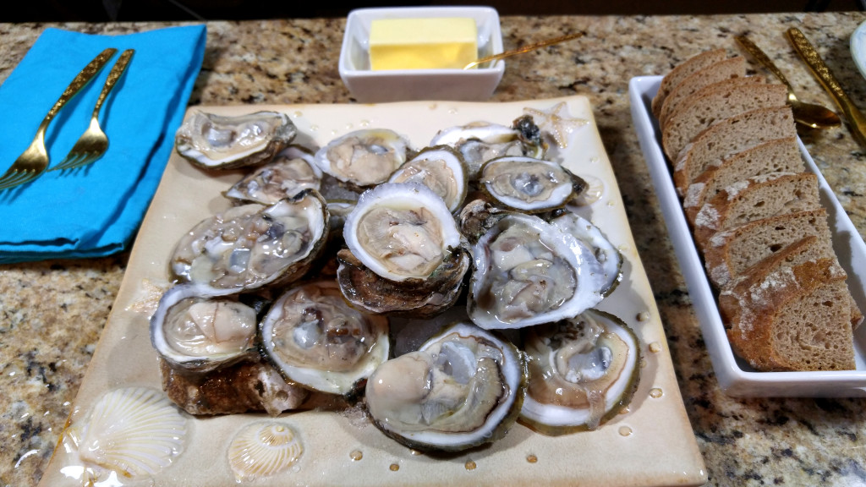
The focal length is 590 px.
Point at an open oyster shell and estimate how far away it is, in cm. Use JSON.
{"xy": [448, 390], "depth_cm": 31.7}
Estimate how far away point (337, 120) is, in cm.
49.6
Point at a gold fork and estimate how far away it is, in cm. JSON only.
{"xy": [94, 132], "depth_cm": 50.5}
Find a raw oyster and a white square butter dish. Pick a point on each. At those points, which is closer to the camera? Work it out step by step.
Raw oyster: at (254, 243), depth ~ 38.2 cm
White square butter dish: at (419, 78), depth ~ 52.2 cm
Depths: 38.2 < 52.2
Answer: raw oyster
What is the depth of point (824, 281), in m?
0.346
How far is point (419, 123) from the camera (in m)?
0.492
